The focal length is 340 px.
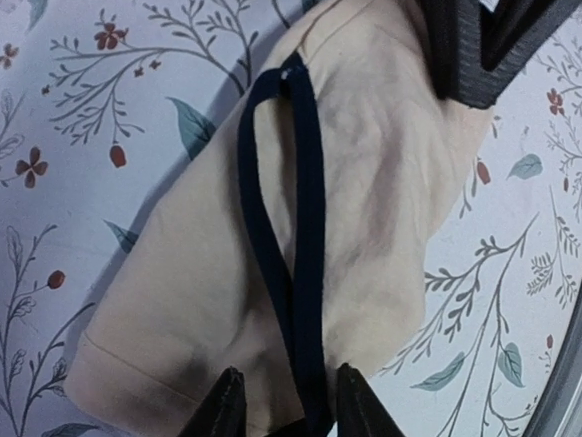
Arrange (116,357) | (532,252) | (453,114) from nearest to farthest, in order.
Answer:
1. (116,357)
2. (453,114)
3. (532,252)

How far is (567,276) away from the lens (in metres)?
0.145

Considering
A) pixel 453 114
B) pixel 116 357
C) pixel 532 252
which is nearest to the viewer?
pixel 116 357

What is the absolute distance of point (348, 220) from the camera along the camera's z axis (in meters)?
0.098

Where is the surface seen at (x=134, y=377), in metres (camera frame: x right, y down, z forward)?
(-0.047, 0.048, 0.089)

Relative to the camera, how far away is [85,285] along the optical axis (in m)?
0.102

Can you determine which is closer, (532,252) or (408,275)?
(408,275)

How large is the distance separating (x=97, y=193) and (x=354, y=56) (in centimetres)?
10.0

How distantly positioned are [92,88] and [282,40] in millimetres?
71

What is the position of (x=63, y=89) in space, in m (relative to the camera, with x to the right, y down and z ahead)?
(-0.086, -0.048, 0.102)

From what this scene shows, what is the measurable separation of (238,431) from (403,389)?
71 millimetres

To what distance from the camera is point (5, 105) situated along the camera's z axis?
97 millimetres

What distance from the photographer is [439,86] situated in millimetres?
114

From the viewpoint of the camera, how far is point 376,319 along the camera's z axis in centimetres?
9.6

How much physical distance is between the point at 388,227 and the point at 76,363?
104 millimetres

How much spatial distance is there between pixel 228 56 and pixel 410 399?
0.154 m

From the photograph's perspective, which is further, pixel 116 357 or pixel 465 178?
pixel 465 178

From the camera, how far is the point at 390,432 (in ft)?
0.199

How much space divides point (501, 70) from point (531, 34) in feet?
0.064

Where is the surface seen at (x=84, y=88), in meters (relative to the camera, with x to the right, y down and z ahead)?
(-0.077, -0.048, 0.104)

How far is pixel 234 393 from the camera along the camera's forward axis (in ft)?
0.266

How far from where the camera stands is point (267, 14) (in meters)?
0.119

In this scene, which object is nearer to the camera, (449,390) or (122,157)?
(122,157)
